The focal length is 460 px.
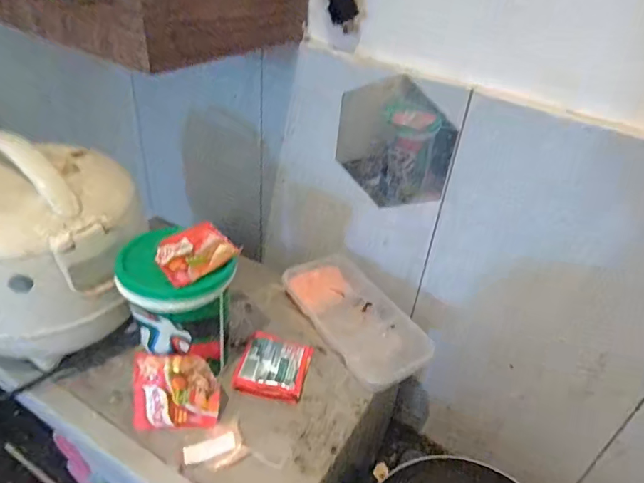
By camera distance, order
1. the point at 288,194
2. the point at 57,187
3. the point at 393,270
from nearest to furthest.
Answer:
the point at 57,187
the point at 393,270
the point at 288,194

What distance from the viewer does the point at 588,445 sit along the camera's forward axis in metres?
0.601

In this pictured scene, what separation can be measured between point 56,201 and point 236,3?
0.889ft

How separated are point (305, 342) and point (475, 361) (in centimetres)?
25.8

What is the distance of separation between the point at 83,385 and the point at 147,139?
1.695 feet

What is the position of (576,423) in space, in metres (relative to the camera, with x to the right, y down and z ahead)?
(0.342, 0.244, 0.602)

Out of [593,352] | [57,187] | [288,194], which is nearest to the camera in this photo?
[57,187]

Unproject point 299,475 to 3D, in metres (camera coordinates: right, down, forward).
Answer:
(-0.022, 0.231, 0.454)

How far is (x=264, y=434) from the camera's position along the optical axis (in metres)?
0.480

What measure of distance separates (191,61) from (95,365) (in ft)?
1.166

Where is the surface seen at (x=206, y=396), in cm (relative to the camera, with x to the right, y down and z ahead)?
(-11.9, 16.0, 47.9)

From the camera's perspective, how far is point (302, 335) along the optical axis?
0.613m

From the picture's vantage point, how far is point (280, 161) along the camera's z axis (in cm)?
71.6

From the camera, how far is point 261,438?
1.560 feet

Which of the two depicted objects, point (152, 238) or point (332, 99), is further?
point (332, 99)

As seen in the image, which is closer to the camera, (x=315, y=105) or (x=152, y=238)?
(x=152, y=238)

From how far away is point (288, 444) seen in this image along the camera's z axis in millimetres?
475

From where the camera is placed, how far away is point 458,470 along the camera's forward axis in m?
0.577

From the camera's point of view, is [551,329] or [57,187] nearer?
[57,187]

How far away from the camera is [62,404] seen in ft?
1.709

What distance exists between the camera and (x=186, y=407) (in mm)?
478

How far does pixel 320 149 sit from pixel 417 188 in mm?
268

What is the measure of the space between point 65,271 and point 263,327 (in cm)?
25.1
